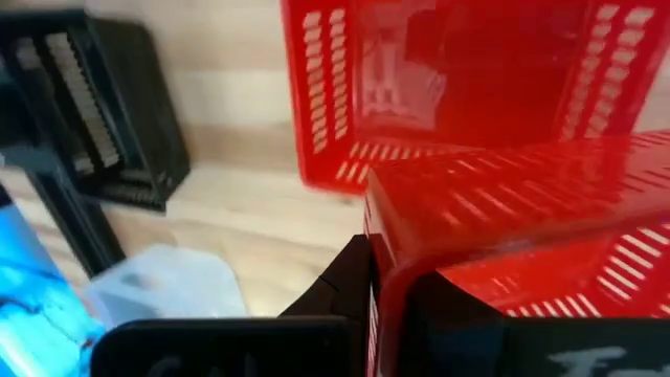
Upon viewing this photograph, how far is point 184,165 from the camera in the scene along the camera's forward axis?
12.17 inches

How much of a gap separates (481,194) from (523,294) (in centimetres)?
10.9

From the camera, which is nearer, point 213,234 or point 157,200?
point 157,200

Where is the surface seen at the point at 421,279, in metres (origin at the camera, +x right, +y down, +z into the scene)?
(0.018, 0.019, 0.073)

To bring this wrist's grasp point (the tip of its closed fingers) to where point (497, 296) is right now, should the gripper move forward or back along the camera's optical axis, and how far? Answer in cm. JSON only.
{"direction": "forward", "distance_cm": 5.7}

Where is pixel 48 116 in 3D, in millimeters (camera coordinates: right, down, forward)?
(-251, -65, 290)

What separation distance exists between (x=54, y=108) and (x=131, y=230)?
175mm

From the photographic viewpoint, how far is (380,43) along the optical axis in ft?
0.67

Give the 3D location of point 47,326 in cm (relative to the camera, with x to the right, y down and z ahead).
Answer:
(-292.7, 135.3, 338.1)

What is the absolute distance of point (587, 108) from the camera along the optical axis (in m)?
0.18

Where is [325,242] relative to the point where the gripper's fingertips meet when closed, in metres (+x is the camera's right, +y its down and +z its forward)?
(-0.022, 0.027, 0.199)

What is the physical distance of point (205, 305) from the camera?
365 mm

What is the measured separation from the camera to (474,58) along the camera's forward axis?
0.623ft

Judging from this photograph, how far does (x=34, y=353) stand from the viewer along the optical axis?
3790mm

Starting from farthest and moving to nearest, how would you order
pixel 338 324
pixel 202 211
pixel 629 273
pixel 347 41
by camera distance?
pixel 202 211 → pixel 347 41 → pixel 629 273 → pixel 338 324

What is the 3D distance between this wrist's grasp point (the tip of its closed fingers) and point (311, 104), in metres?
0.11

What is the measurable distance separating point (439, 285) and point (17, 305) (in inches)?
188.15

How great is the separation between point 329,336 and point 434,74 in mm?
195

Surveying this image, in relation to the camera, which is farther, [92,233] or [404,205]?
[92,233]

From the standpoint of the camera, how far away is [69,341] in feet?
11.11

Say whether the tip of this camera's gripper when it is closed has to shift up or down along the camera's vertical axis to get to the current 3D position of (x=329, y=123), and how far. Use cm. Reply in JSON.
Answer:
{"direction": "up", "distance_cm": 6.2}

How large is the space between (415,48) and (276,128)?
120 millimetres

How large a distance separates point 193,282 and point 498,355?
36.8 centimetres

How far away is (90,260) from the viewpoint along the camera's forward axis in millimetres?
462

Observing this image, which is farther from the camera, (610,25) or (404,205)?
(610,25)

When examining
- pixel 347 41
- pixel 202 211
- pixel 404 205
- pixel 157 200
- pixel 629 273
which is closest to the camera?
pixel 404 205

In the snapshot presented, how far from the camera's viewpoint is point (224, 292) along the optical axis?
382 mm
